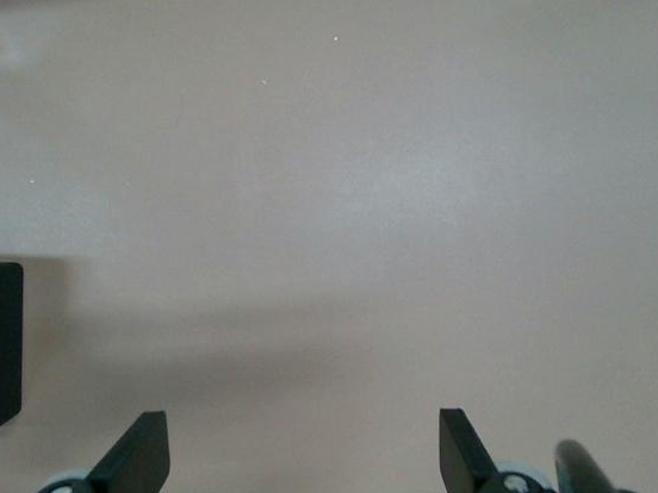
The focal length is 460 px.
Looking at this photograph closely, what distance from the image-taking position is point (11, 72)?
2.172ft

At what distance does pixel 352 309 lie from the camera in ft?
2.12

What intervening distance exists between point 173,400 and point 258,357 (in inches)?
5.47

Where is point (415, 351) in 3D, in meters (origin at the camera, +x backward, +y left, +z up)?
(-0.643, -0.121, -0.148)

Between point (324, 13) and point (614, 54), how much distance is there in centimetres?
40.0

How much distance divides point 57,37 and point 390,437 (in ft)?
2.43

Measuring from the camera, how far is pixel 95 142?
2.160 ft

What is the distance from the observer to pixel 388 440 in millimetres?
648

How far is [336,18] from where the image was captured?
0.64 m

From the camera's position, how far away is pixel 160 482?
0.555 feet

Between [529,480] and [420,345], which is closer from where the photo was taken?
[529,480]

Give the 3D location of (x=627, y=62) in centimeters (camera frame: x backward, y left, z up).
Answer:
(-61.9, -40.7, 25.1)

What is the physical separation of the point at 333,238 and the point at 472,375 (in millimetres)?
273

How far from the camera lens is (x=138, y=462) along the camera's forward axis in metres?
0.13

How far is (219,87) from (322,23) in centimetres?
16.8

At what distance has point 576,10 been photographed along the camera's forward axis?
62.1 centimetres

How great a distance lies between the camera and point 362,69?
2.090ft

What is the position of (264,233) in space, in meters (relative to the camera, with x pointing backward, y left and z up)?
(-0.650, 0.091, 0.017)

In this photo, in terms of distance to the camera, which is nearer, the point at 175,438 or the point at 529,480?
the point at 529,480

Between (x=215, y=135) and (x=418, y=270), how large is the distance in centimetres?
34.3
